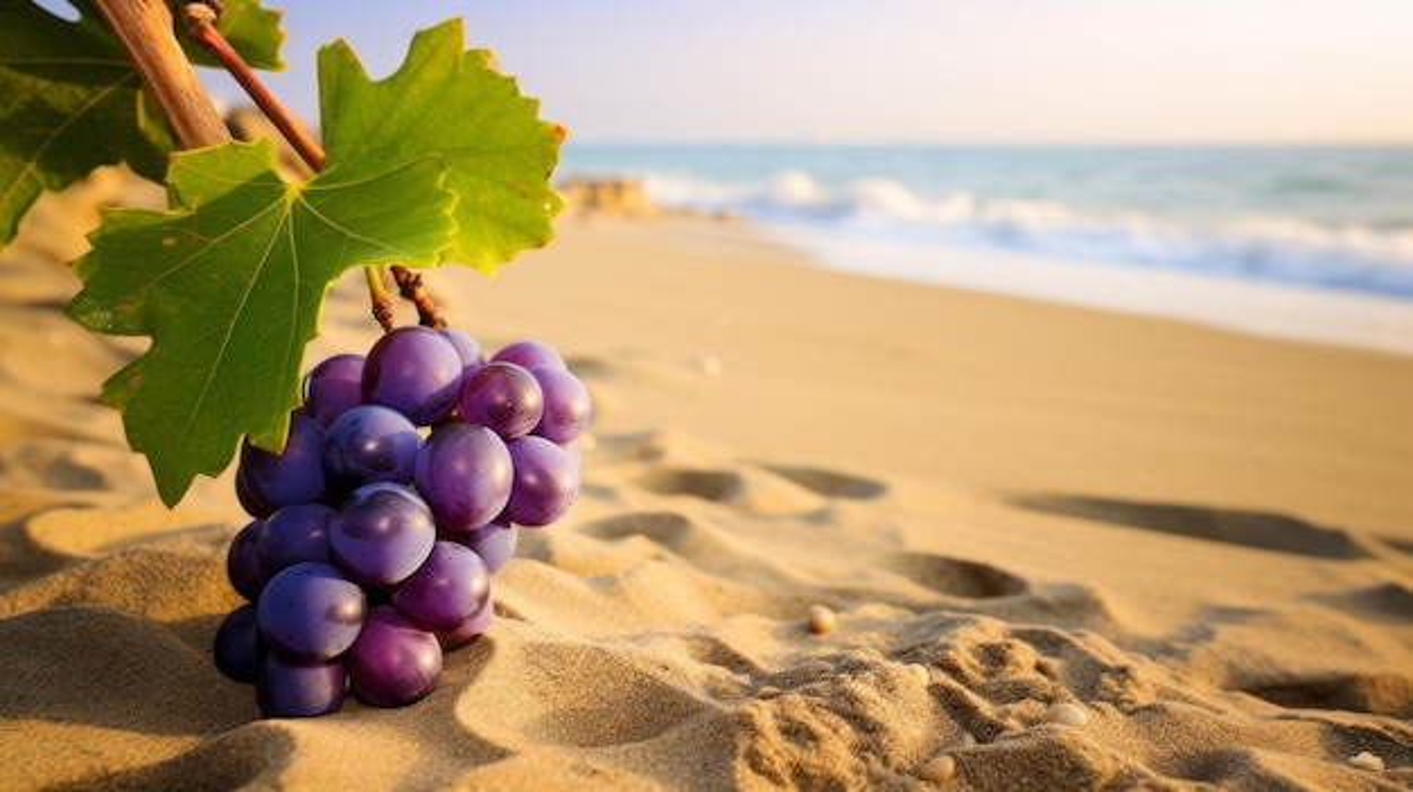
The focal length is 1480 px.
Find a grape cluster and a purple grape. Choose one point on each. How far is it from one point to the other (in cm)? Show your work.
Grape cluster: at (391, 513), depth ≈ 29.6 cm
Purple grape: at (463, 474), depth ≈ 30.0 cm
Offset across the image ≈ 1.6 cm
Depth offset = 30.0 − 29.6 = 0.4 cm
Total distance = √(offset across the image² + depth offset²) = √(1.6² + 0.4²) = 1.6 cm
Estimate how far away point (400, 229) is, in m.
0.292
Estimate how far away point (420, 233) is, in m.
0.289
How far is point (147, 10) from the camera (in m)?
0.304
